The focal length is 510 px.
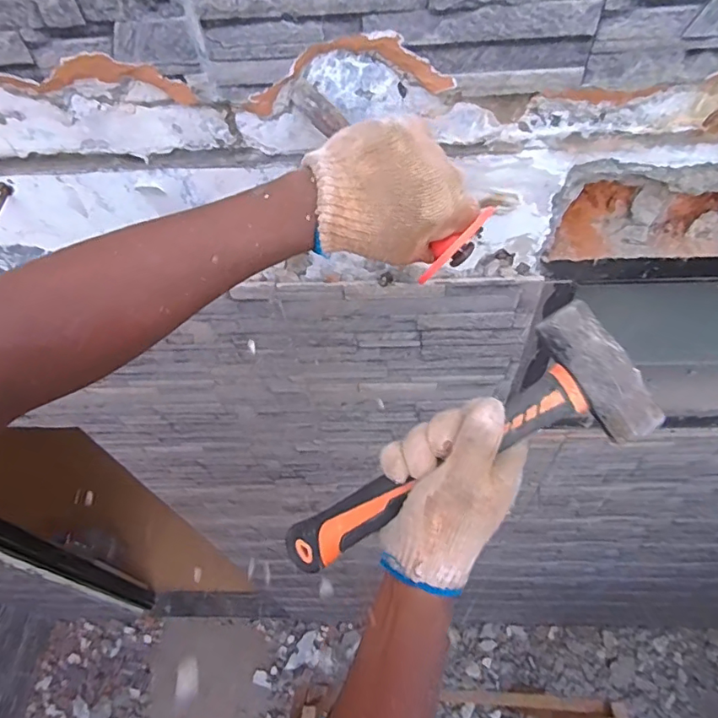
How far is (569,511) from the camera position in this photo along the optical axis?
3.665 feet

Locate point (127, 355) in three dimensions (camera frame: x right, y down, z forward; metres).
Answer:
(-0.160, -0.002, 0.360)

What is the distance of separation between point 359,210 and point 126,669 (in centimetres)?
274.5

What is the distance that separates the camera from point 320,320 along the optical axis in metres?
0.61

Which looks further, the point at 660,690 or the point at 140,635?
the point at 140,635

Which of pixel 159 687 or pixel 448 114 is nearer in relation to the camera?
pixel 448 114

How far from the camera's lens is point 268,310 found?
59.7 centimetres

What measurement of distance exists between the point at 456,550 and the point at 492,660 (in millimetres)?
2362

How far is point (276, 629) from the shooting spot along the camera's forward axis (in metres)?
2.41

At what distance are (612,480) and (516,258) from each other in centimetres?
64.2

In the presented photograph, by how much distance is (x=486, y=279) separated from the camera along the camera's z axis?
0.55 metres

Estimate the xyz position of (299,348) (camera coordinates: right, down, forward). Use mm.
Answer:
(-76, -13, 657)

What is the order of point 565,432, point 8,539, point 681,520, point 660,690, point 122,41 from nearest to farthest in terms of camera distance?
point 122,41
point 565,432
point 681,520
point 8,539
point 660,690

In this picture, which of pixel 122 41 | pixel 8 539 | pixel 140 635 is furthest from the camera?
pixel 140 635

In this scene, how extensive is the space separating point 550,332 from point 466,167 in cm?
17.6

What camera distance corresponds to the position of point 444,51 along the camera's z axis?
36.9 cm

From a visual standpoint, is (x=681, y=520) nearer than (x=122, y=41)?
No

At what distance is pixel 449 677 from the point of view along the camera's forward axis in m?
2.28

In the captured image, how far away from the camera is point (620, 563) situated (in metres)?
1.44

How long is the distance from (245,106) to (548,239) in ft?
1.02

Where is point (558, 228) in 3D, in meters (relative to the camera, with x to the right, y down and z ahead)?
(0.202, -0.133, 0.523)

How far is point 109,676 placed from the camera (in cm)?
235.4

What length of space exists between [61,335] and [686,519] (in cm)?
128.5
